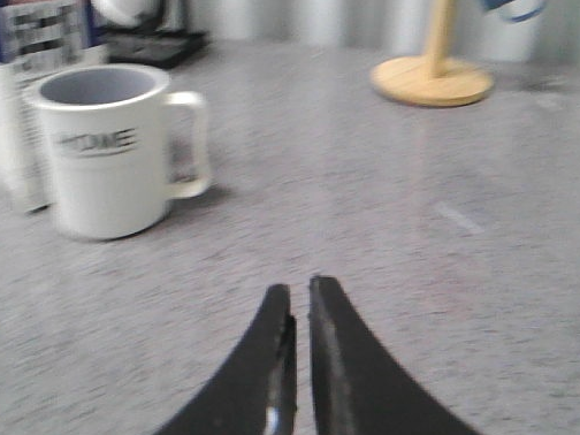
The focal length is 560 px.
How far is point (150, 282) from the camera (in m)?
0.330
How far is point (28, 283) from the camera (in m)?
0.331
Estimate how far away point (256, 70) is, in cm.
68.9
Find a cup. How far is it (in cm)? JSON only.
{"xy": [101, 116], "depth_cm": 32.4}
